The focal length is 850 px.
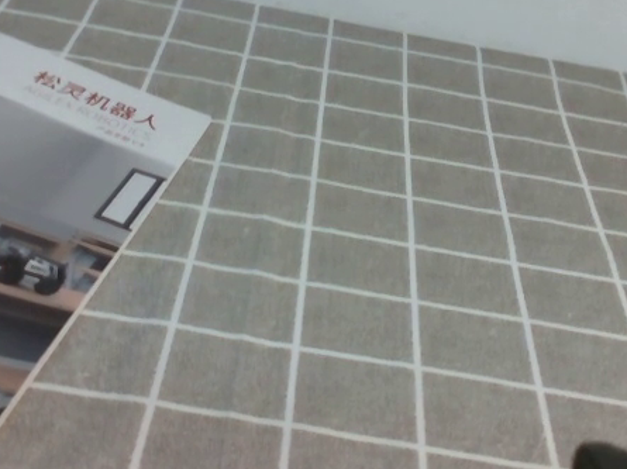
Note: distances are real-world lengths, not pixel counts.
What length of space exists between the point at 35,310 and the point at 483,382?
0.175 metres

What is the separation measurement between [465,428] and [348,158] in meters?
0.175

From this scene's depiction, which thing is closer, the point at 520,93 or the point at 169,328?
the point at 169,328

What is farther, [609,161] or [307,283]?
[609,161]

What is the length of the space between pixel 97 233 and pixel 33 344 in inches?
2.68

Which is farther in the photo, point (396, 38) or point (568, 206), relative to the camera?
point (396, 38)

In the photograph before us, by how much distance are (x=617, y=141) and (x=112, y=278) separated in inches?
12.58

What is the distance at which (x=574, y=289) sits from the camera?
1.296ft

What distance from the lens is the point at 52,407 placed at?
0.286m

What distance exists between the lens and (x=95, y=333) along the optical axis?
0.317m

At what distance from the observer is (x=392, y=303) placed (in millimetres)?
362

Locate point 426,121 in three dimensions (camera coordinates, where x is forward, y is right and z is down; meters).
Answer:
(0.490, 0.064, -0.064)

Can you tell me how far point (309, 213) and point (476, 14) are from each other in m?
0.238

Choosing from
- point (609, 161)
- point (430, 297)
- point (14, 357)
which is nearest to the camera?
point (14, 357)

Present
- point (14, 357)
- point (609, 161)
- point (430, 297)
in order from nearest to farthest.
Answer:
point (14, 357), point (430, 297), point (609, 161)

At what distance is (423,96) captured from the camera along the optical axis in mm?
513

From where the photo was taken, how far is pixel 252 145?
0.437 m

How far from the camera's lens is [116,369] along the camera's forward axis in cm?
30.5

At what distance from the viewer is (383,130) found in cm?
47.4

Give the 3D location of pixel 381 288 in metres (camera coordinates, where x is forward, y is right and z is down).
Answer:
(0.369, 0.029, 0.023)

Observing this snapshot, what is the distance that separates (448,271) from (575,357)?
0.216 ft

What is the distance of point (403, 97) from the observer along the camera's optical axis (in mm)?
507

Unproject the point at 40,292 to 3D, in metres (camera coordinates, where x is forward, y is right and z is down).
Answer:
(0.325, -0.105, 0.022)
